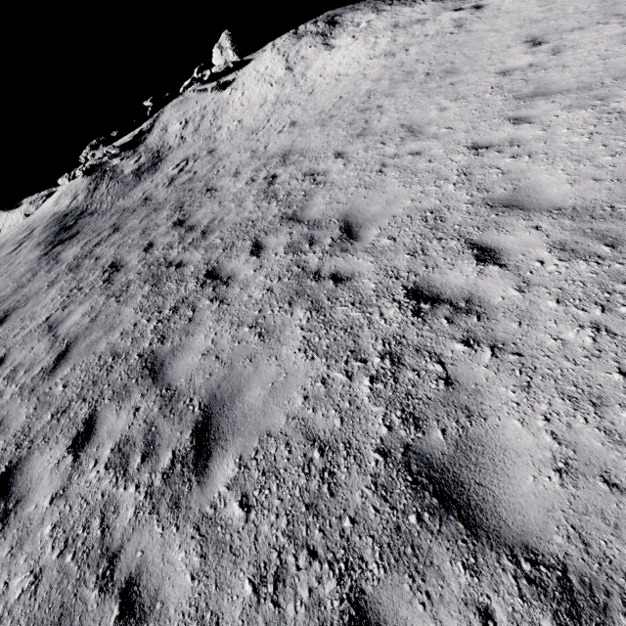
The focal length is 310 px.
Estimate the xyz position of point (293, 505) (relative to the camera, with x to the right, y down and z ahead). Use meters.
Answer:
(-0.17, 1.68, 2.73)

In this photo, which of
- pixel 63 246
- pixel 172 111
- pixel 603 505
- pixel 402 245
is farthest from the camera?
pixel 172 111

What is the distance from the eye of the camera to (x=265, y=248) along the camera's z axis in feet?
20.6

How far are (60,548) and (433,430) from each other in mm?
3854

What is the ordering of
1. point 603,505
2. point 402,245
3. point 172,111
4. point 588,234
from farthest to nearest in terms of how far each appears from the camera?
point 172,111 → point 402,245 → point 588,234 → point 603,505

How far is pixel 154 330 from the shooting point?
18.0ft

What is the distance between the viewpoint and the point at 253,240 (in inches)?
266

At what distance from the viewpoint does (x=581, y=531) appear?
206cm

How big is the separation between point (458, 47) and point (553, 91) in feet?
22.9

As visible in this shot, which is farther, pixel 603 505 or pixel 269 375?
pixel 269 375

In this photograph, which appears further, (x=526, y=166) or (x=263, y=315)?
(x=526, y=166)

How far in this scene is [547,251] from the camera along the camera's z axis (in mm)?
3779

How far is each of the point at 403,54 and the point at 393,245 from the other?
13.5 meters

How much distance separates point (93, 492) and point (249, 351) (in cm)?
230

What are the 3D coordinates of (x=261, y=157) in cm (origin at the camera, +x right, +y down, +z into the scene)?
(-183, -552, 1114)

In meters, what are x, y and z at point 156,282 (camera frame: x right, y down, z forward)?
(-3.41, -0.67, 6.84)

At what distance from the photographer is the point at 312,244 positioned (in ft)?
19.1

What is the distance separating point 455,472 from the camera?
253 centimetres

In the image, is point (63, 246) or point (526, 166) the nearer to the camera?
point (526, 166)

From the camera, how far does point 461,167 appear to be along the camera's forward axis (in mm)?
5855

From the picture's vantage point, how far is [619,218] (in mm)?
3754

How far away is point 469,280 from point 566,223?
1.49 metres

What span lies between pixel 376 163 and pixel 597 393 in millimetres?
6386
